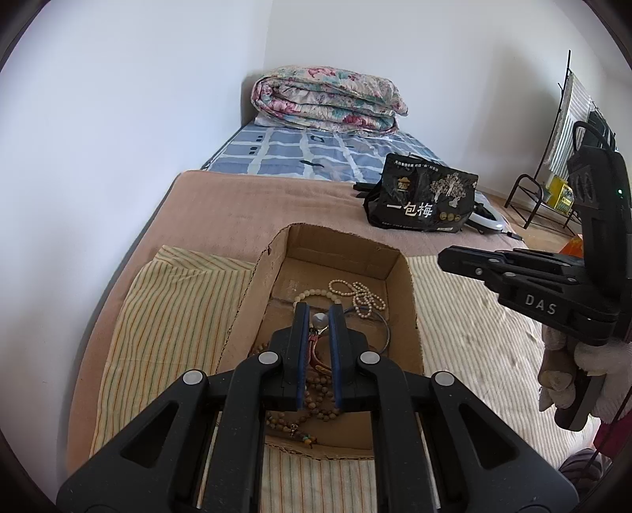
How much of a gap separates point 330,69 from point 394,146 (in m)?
0.477

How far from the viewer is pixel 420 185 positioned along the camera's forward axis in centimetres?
42.9

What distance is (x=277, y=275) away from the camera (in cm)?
32.3

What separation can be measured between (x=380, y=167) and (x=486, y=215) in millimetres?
389

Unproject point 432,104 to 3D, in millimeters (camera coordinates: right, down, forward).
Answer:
(822, -1027, 1369)

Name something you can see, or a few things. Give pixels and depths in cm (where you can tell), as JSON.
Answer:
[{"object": "open cardboard box", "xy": [407, 308], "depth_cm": 26.2}, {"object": "clothes rack", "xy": [557, 116]}, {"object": "folded floral quilt", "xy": [328, 99], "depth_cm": 96.1}, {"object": "small pearl-like earring", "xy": [318, 321], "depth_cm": 26.9}, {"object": "black snack bag", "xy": [423, 199], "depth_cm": 44.4}]

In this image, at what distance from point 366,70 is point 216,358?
65.69 inches

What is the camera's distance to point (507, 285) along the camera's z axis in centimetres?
10.6

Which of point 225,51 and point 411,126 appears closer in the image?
point 225,51

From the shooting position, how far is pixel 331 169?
670mm

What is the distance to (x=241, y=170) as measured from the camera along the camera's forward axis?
610mm

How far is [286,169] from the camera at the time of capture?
2.092 feet

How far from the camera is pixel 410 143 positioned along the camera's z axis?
1.228 metres

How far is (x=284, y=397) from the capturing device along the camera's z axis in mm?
61

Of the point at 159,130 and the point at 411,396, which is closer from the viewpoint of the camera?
the point at 411,396

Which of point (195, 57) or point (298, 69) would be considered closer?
point (195, 57)

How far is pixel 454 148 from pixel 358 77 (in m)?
1.124

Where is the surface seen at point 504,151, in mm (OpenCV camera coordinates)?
(1655, -863, 1545)
